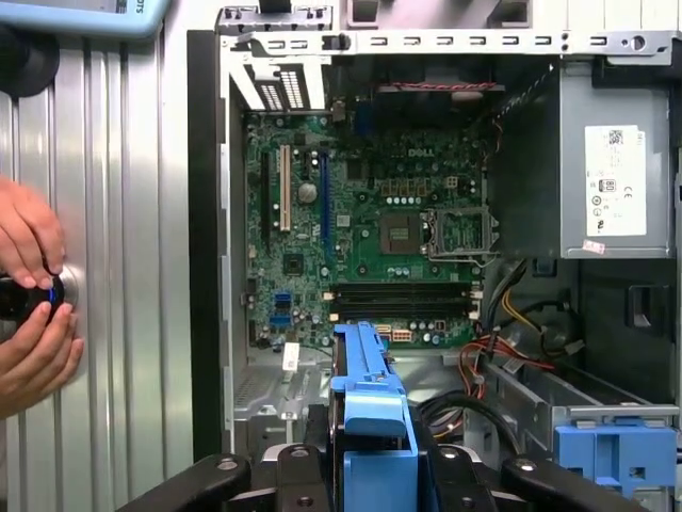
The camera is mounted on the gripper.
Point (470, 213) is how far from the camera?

About 43.3 cm

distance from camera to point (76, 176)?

About 45.4 cm

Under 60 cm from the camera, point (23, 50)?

Yes

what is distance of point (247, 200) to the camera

About 43.5 cm

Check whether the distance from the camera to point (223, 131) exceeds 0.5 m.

No

